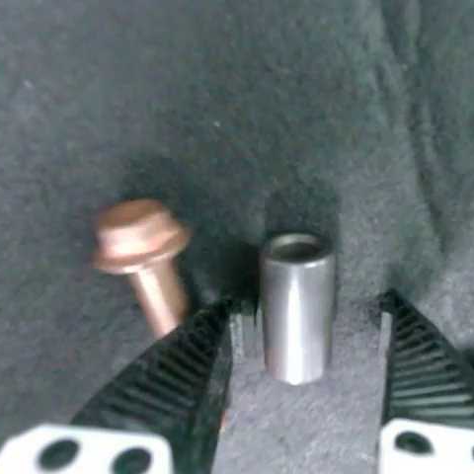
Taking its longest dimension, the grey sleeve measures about 3.9 cm.
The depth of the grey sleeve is 10.5 cm.
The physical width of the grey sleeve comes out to 1.8 cm.
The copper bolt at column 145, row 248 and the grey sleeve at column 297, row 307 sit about 3.8 cm from each other.
